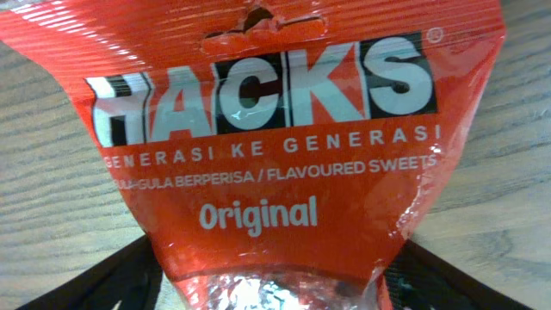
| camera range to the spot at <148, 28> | 77 mm |
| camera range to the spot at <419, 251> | 80 mm |
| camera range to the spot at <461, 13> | 73 mm |
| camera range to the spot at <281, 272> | 73 mm |
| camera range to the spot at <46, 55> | 82 mm |
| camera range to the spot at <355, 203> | 70 mm |
